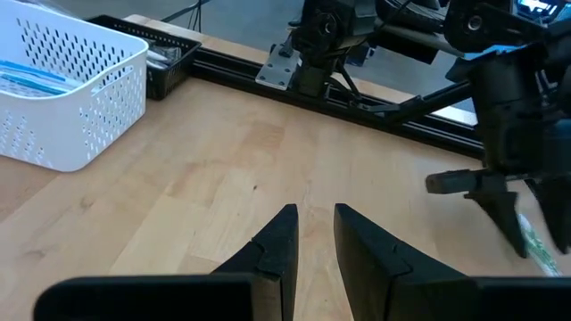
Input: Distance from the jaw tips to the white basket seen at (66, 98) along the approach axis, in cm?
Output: 11.9
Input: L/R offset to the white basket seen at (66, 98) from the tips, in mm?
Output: 175 left
